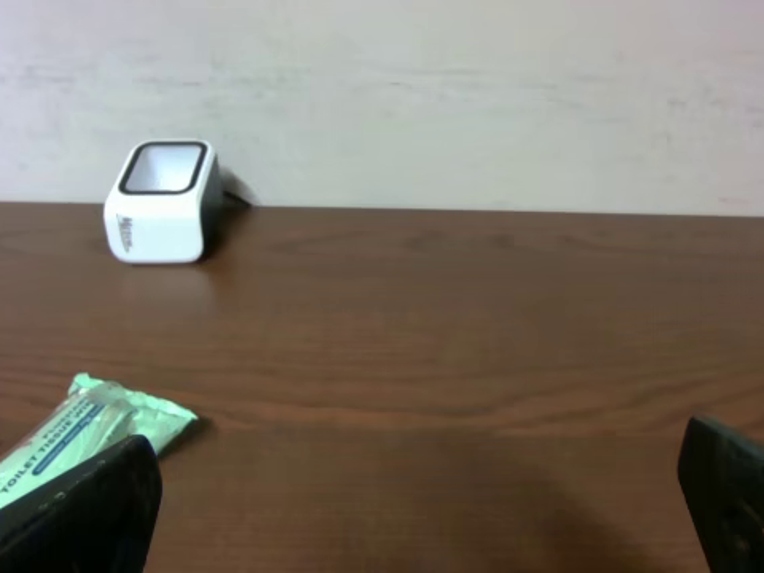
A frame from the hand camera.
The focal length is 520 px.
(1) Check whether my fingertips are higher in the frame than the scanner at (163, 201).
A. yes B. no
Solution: B
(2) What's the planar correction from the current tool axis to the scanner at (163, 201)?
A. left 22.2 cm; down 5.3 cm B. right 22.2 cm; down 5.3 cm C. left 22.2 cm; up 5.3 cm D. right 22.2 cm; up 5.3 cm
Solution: A
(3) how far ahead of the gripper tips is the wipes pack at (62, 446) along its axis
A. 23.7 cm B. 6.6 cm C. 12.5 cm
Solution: C
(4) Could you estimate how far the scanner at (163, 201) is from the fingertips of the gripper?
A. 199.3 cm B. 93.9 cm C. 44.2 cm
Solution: C
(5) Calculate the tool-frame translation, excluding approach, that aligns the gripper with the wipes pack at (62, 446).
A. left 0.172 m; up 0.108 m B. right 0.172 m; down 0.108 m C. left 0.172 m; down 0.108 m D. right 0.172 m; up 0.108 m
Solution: C
